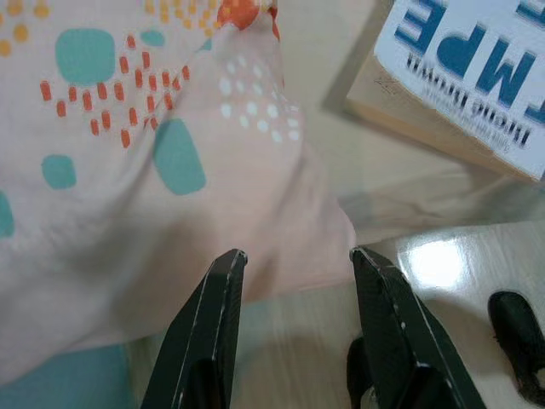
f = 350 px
[request] Which one is closer up, pixel 189,381 or pixel 101,189? Answer in a sentence.
[reply] Measured from the camera, the closer of pixel 189,381 and pixel 101,189 is pixel 189,381.
[request] Work out how far pixel 101,189 is from pixel 422,65. Answer in a sentence.
[reply] Pixel 101,189 and pixel 422,65 are 210 millimeters apart.
[request] For pixel 536,350 and pixel 422,65, how much farther from the camera is the first? Answer in a sentence.
[reply] With pixel 422,65 set to zero depth, pixel 536,350 sits at 358 millimeters.
